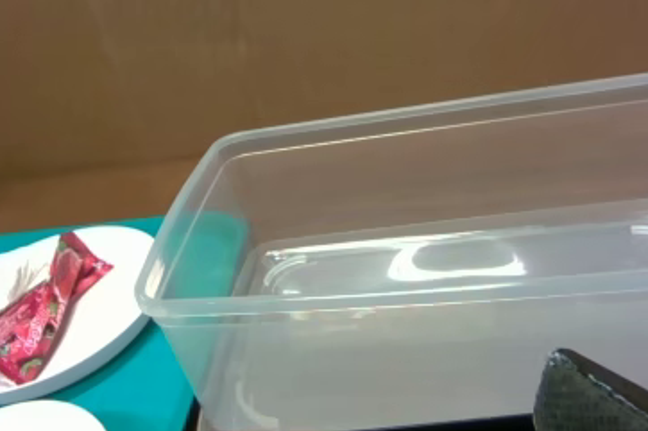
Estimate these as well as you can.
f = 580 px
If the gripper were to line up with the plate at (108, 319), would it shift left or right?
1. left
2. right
1. left
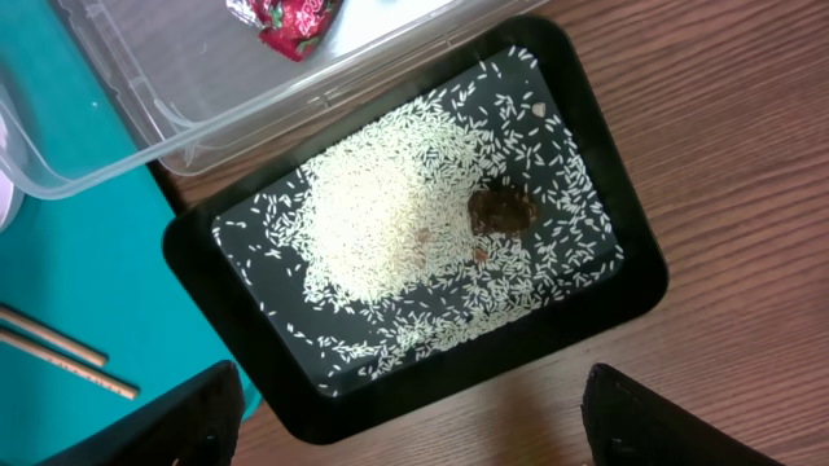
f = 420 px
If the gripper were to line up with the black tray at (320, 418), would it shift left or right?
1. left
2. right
1. left
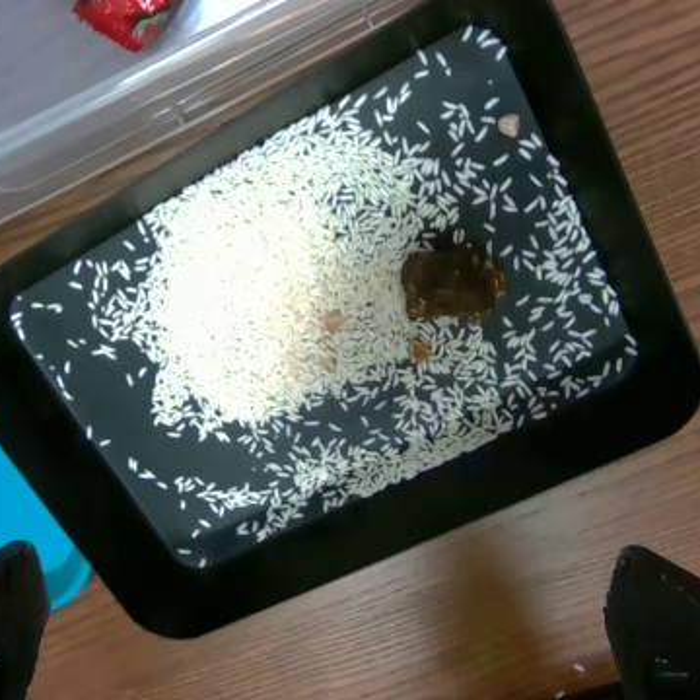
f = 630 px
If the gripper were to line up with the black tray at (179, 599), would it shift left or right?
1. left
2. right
1. left
